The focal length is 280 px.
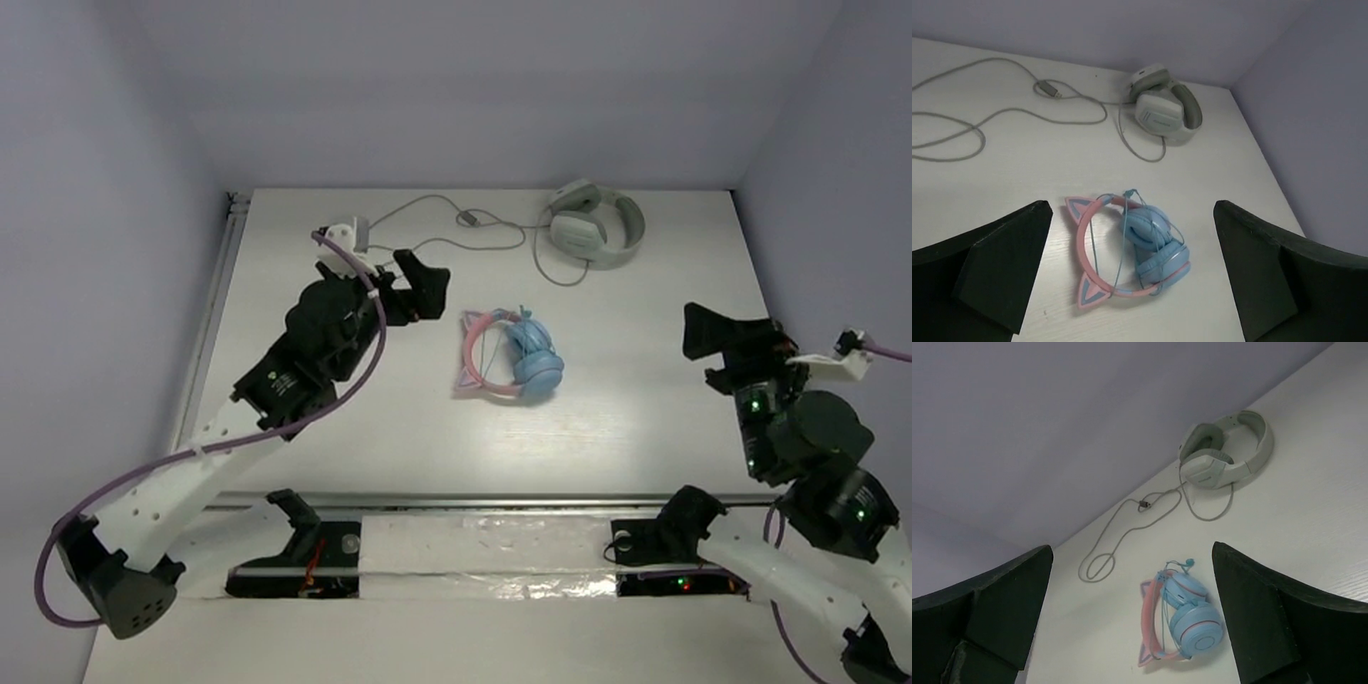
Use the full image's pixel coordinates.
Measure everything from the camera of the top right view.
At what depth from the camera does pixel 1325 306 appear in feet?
0.201

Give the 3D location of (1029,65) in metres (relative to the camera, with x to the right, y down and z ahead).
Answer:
(-0.239, -0.233, 0.587)

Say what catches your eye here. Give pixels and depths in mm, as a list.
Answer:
- cat-ear headphones [1141, 251]: 496 mm
- table [1019, 168]: 470 mm

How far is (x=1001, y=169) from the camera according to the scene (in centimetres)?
45.5

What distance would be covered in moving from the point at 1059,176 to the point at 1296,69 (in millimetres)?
683

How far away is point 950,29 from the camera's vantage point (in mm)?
509

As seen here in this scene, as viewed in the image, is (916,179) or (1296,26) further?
(1296,26)

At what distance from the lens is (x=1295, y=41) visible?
746 mm

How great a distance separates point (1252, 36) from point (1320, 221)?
524 millimetres

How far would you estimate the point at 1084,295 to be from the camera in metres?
0.399

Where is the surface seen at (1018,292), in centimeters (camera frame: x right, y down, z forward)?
(-5.1, 4.8, 11.3)

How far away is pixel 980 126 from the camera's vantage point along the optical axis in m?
0.473

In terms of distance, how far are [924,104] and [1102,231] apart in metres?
0.357

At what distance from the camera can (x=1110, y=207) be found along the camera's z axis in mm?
514

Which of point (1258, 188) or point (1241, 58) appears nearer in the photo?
point (1258, 188)

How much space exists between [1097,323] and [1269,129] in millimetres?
705

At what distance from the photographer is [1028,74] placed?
57.4 cm

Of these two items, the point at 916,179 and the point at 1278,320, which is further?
the point at 916,179
